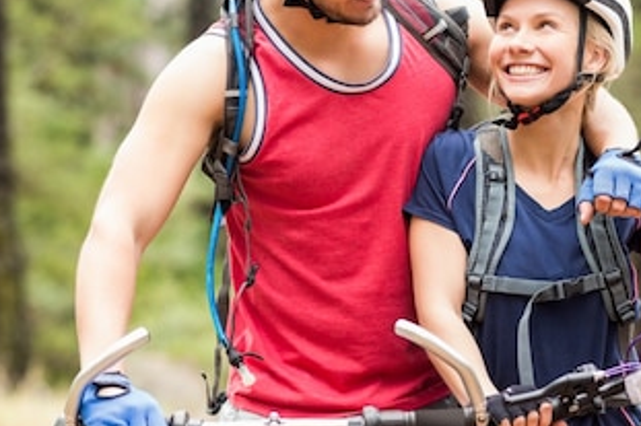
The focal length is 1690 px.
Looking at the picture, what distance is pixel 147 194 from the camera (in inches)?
148

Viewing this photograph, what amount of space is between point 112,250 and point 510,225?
867mm

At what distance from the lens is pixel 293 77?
12.7ft

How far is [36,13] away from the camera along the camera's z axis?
2238 cm

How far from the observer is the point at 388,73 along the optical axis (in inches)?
155

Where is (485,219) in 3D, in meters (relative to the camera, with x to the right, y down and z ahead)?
(0.36, 0.01, 3.73)

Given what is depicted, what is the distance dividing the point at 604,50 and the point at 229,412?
1.23 m

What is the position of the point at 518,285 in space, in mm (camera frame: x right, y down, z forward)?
(429, 156, 3656)

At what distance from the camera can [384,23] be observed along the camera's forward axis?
406cm

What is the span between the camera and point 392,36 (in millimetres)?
4034

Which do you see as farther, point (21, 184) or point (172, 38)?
point (172, 38)

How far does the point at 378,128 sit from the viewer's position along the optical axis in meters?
3.90

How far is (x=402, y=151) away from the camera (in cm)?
390

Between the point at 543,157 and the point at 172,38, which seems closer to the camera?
the point at 543,157

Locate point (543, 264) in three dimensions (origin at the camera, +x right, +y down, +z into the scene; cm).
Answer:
(48, 11, 367)

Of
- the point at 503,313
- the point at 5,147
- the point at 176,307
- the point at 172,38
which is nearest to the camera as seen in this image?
the point at 503,313

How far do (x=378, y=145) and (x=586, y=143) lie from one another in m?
0.49

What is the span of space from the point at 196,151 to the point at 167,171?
82 mm

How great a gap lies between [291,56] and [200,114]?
26 centimetres

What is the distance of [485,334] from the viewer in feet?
12.2

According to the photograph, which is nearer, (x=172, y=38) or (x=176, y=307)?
(x=176, y=307)

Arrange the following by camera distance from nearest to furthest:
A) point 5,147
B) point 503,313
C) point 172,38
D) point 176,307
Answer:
point 503,313, point 5,147, point 176,307, point 172,38

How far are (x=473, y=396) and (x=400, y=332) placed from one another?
25cm
